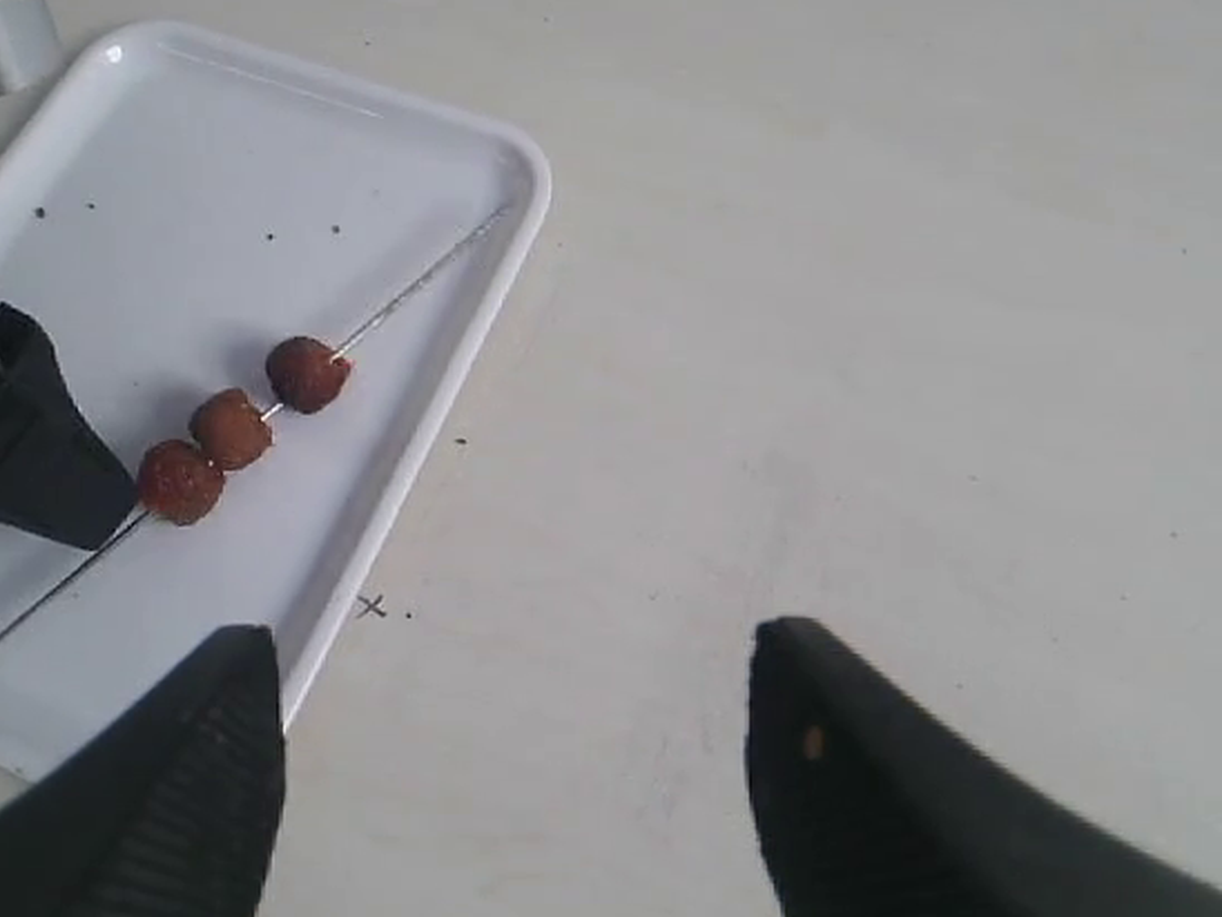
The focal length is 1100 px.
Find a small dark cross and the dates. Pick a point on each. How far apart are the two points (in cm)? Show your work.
Small dark cross: at (375, 605), depth ≈ 33.6 cm
Dates: at (233, 429), depth ≈ 34.1 cm
Difference across the image ≈ 7.0 cm
Depth difference = 34.1 − 33.6 = 0.5 cm
Distance = √(difference across the image² + depth difference²) = √(7.0² + 0.5²) = 7.0 cm
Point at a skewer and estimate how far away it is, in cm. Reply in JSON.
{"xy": [391, 309], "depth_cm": 38.3}
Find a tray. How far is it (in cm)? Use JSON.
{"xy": [175, 139], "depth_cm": 42.2}
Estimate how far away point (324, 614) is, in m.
0.33
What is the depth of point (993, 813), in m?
0.08
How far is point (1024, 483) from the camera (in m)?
0.34
